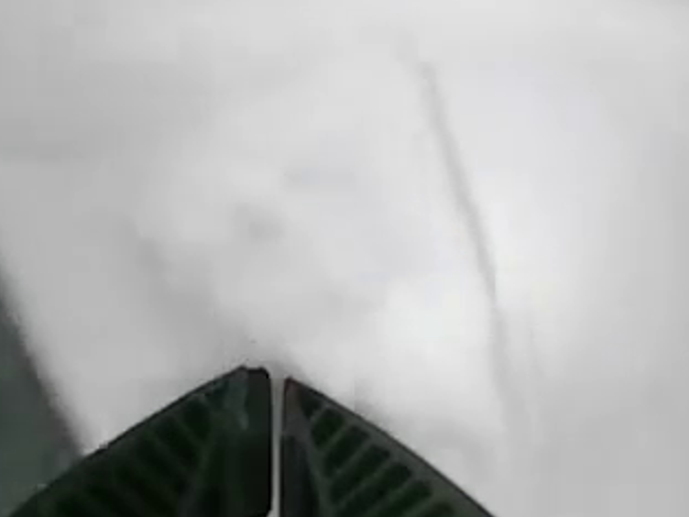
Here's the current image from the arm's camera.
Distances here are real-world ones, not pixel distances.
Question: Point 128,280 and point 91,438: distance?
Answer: 0.028 m

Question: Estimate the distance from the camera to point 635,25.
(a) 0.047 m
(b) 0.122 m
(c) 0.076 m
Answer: (b)

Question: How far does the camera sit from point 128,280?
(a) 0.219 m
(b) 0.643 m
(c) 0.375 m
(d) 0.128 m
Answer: (d)

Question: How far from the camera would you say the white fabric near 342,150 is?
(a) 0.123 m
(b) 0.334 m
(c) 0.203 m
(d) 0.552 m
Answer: (a)

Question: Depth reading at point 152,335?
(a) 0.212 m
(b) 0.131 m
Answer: (b)

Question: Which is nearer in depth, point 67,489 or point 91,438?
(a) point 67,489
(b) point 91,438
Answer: (a)

